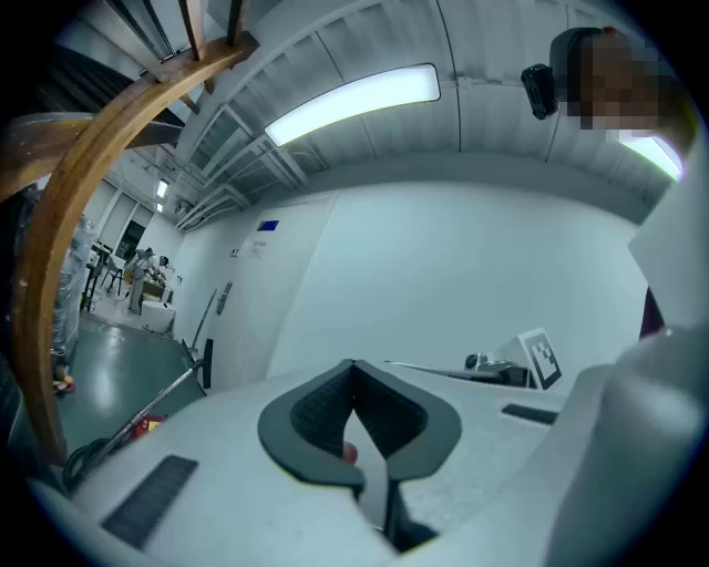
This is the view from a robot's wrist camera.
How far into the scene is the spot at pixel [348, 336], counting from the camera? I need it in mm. Close to 876 mm.
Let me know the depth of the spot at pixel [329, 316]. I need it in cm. It's about 96.1 cm away.
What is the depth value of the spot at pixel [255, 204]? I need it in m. The spot at pixel [255, 204] sits about 2.086 m away.
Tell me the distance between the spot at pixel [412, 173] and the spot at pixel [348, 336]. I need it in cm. Best guess: 127.3 cm.
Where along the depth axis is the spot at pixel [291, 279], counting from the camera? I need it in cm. Roughly 117.8 cm from the viewpoint.
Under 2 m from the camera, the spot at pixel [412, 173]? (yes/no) Yes
